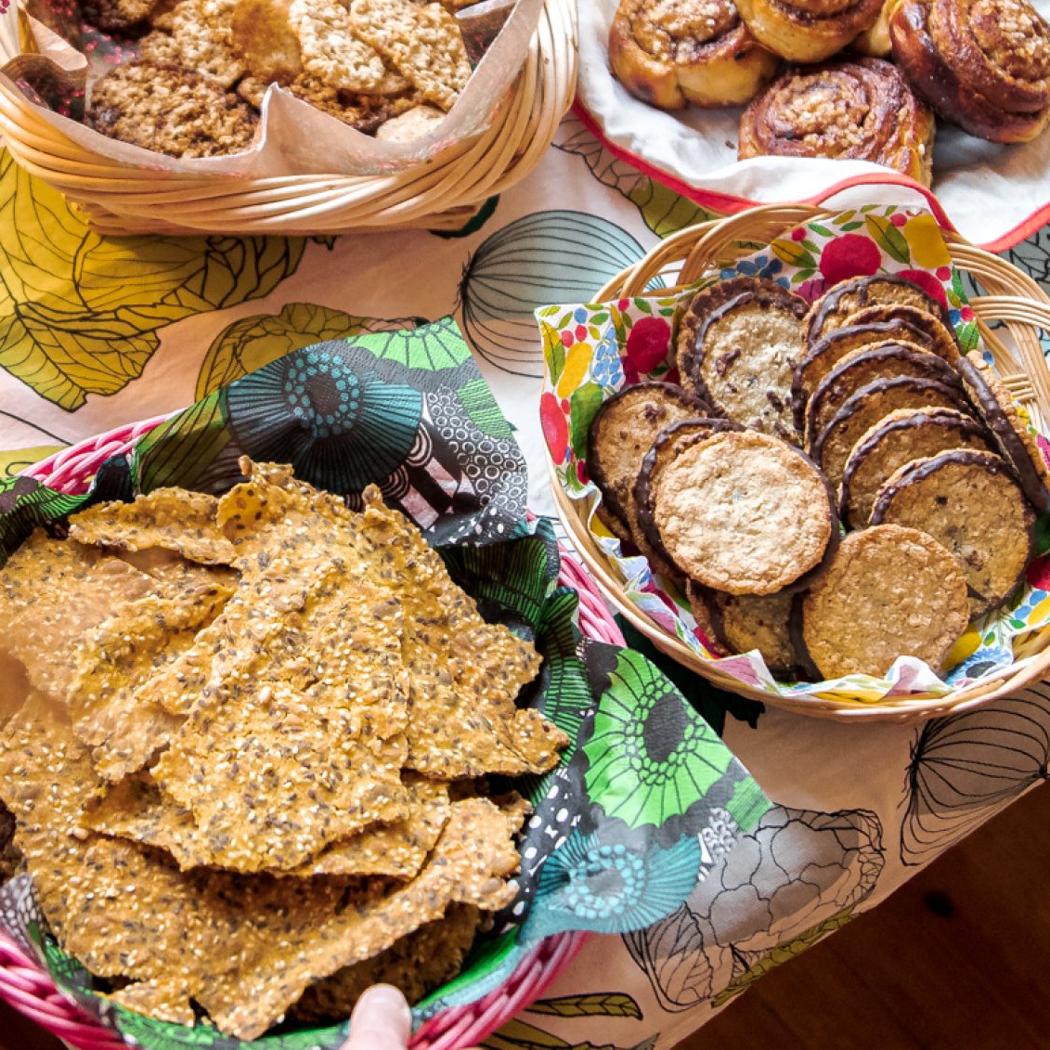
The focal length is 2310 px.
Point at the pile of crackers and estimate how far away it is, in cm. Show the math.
Pixel: (259, 751)
Opposite edges: (25, 545), (471, 946)
Size in the image = sqrt((471 - 25)**2 + (946 - 545)**2) = 600 px
Actual size ~ 22.7 cm
Depth = focal length * actual size / size in the image = 2310 * 22.7 / 600 = 87.4 cm
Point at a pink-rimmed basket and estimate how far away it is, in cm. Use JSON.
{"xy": [28, 968], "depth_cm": 82.7}
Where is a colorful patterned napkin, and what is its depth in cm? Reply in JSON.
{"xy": [487, 539], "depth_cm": 93.3}
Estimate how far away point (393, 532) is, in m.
0.934
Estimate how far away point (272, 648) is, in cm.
89.3
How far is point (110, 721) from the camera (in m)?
0.886
